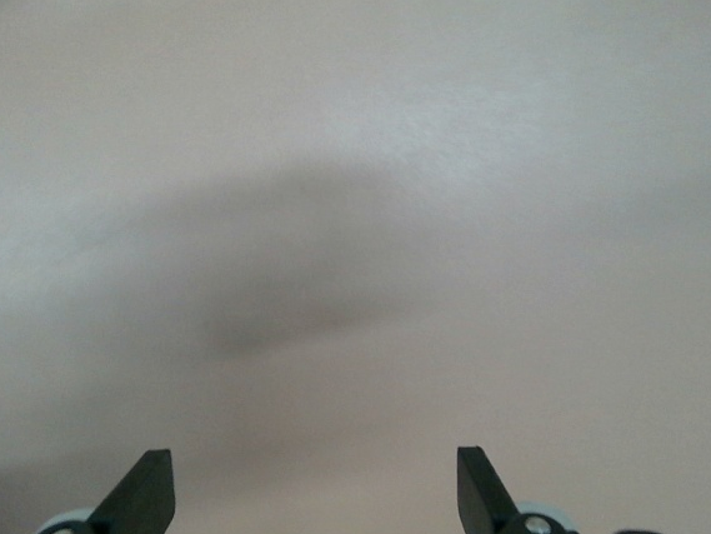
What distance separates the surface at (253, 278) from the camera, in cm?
42.1 centimetres
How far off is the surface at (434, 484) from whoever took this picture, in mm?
457 millimetres
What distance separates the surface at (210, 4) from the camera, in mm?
379 millimetres
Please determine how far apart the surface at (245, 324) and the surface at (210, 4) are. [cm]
26.2 centimetres
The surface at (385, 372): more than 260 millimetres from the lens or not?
Yes
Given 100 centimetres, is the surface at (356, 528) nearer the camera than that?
Yes
